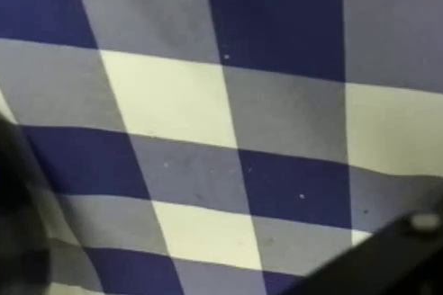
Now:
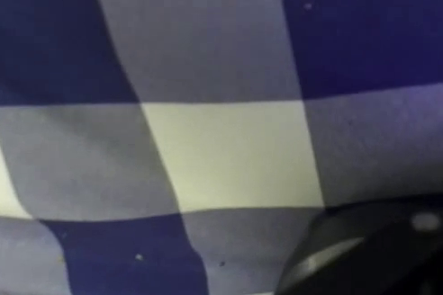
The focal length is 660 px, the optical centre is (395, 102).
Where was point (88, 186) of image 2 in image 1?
[283, 135]
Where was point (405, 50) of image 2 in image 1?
out of view
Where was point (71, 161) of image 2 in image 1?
[277, 114]
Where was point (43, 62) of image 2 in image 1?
[283, 39]
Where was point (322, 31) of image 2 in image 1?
out of view
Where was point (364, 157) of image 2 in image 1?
out of view
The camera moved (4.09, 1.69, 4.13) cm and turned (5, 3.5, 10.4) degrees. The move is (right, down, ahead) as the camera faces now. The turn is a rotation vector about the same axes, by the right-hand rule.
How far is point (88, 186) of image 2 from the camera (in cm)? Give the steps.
Match in image 1: (283, 135)
Lens distortion: small
With the camera's turn undone = (283, 135) rotated by (-5, -3.5, -10.4) degrees = (253, 217)
Disparity in x = 253 - 88 = 165 px
Pixels from centre = 253 - 395 = -142 px
Depth = (focal length × move right - pixels from centre × move ahead) / disparity = (660 × 4.09 - (-142) × 4.13) / 165 = (2699.4 - (-586.46)) / 165 = 3285.86 / 165 = 19.9 cm
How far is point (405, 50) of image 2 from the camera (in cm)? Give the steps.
Match in image 1: out of view, so can't triangulate
Estimated depth ≈ 17.2 cm
